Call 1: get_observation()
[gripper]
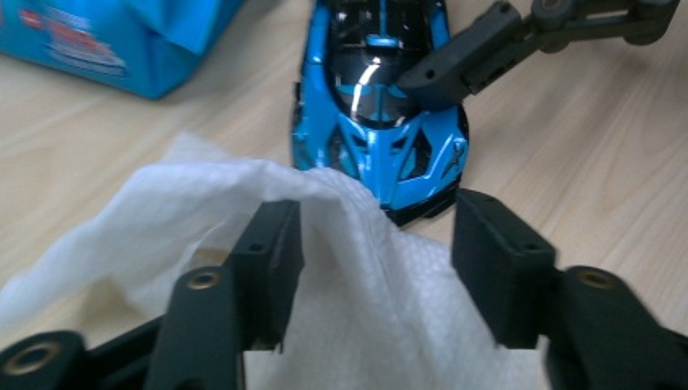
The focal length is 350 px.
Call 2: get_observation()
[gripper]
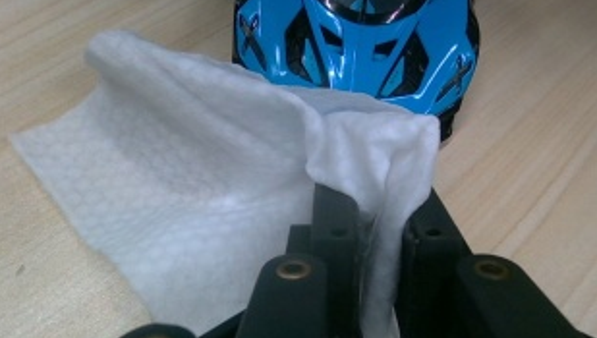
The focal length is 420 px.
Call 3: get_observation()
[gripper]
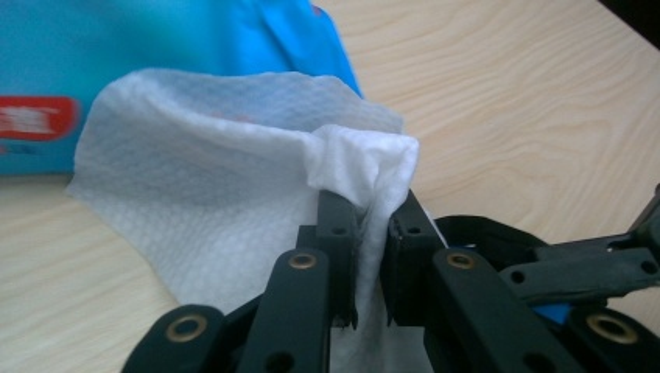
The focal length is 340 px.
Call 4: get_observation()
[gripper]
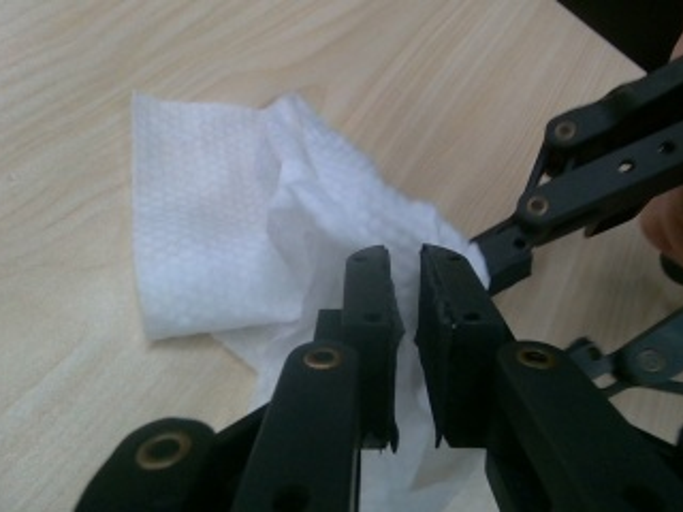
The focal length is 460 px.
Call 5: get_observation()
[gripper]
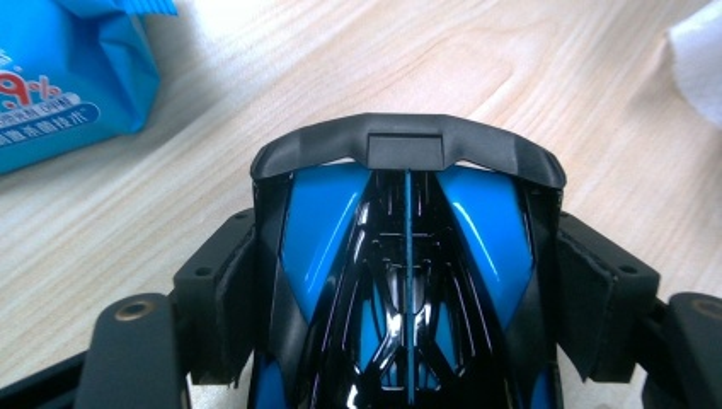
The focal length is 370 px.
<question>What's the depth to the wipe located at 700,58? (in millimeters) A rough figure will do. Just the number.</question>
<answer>140</answer>
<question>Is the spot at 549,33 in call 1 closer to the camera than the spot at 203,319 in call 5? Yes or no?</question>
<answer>No.</answer>
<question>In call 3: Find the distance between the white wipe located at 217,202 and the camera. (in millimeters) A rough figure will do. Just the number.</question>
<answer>97</answer>
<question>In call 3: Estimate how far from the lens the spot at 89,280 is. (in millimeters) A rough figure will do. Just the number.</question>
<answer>98</answer>
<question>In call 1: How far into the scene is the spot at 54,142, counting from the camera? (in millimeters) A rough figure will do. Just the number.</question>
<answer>147</answer>
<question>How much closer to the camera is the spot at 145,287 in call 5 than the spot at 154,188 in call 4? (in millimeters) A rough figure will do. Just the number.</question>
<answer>47</answer>
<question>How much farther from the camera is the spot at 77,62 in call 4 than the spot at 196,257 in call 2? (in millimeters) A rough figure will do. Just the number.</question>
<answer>72</answer>
